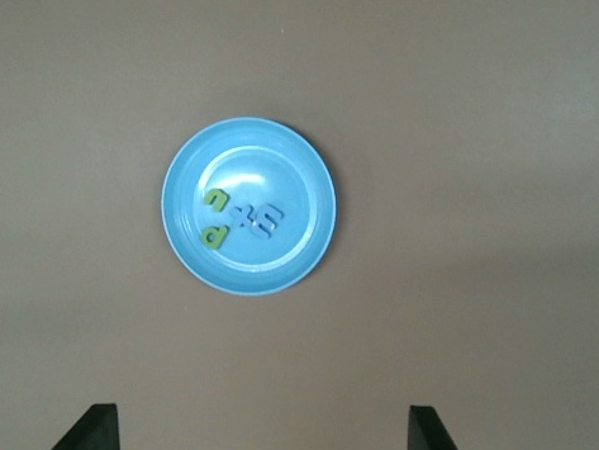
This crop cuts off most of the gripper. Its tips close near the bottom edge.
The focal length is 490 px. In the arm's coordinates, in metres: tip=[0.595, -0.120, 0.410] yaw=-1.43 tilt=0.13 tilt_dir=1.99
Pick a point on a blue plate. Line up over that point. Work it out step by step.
Blue plate: pixel (248, 192)
Where the gripper would land: (328, 256)
Error right in the picture ≈ -0.091 m
Error up in the picture ≈ 0.078 m
Picture right, in the arm's axes = (cos(yaw), sin(yaw)) = (cos(-1.43), sin(-1.43)) = (0.140, -0.990)
Picture up, in the arm's axes = (-sin(yaw), cos(yaw)) = (0.990, 0.140)
Move = error right × picture right + error up × picture up = -0.091 × (0.140, -0.990) + 0.078 × (0.990, 0.140) = (0.064, 0.101) m
New position = tip + move = (0.595, -0.120) + (0.064, 0.101) = (0.659, -0.019) m
Length of the move = √(0.064² + 0.101²) = 0.120 m
Already lined up (within 0.02 m)? 0.120 ≥ 0.02, so no
